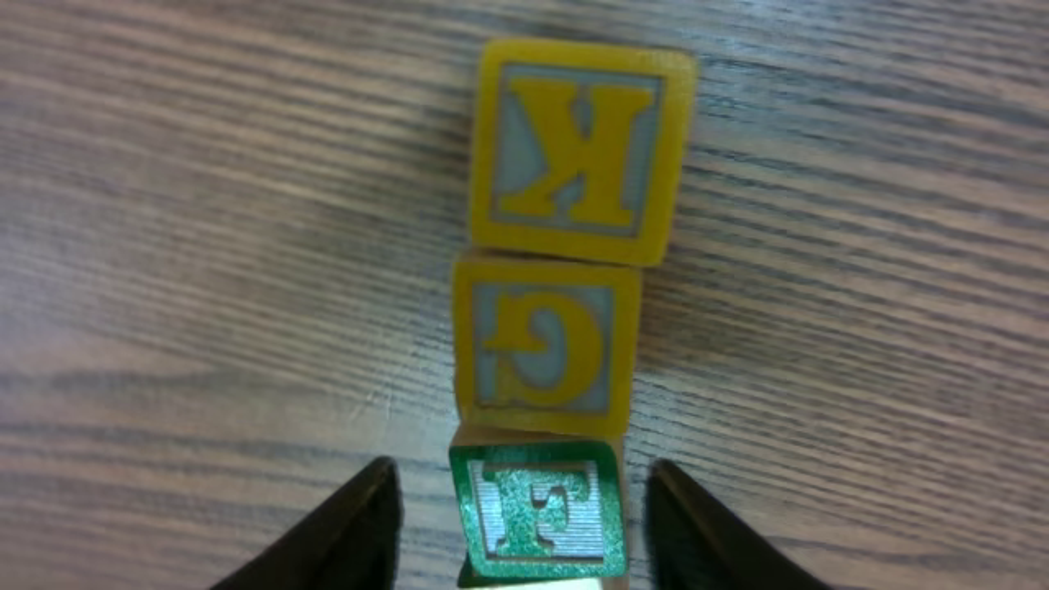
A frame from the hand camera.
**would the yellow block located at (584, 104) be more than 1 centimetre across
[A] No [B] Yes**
B

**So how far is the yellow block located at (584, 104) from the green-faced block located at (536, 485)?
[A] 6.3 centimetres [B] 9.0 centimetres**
A

